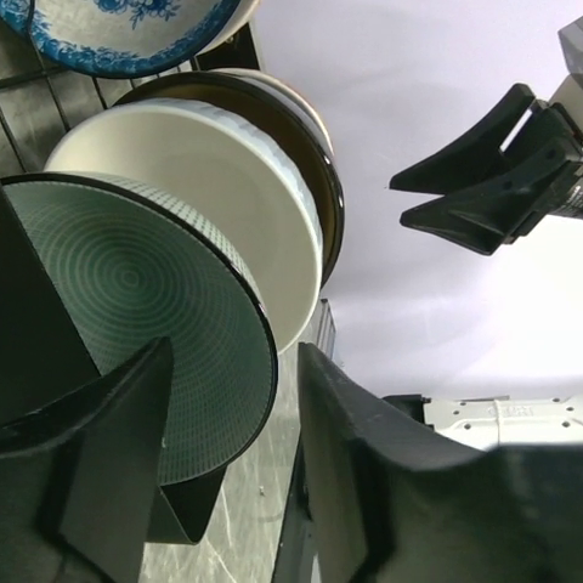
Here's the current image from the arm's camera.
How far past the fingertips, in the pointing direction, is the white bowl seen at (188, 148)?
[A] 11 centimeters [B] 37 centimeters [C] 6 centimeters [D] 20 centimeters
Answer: C
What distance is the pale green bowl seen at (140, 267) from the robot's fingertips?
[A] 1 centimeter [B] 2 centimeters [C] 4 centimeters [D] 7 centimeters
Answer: C
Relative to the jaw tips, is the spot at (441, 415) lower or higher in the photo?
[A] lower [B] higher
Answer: A
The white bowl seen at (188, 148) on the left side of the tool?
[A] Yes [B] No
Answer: A
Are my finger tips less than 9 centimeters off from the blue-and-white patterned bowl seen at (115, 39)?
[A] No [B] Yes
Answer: A
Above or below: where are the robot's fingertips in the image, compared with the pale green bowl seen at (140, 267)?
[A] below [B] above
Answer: A
